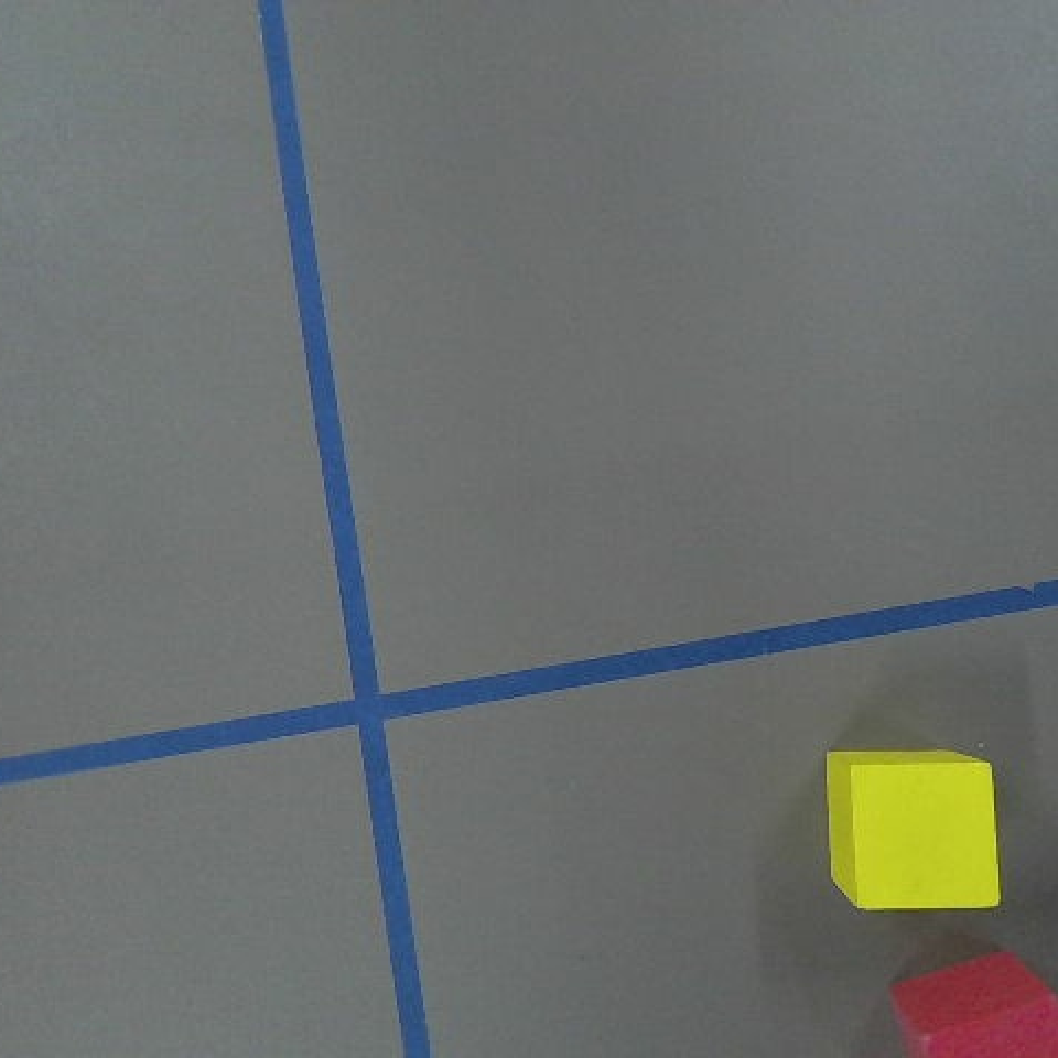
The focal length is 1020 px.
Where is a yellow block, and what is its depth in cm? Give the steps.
Location: (909, 814)
Opposite edges: (830, 831), (995, 827)
Size in the image = sqrt((995 - 830)**2 + (831 - 827)**2) = 165 px
Real size ~ 6.0 cm
Depth = focal length * real size / size in the image = 1020 * 6.0 / 165 = 37.1 cm
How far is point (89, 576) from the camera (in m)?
0.417
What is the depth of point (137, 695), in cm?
41.2
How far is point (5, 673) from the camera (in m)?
0.414
